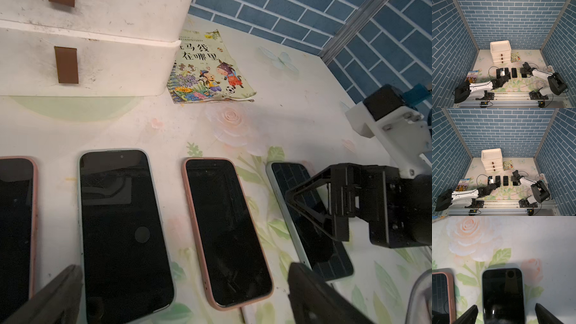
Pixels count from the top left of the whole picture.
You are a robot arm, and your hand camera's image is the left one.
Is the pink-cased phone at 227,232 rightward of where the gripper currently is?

yes

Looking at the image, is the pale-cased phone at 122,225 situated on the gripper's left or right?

left

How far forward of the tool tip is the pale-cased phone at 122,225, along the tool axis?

8.3 centimetres

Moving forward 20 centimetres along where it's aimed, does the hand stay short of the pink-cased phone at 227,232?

no

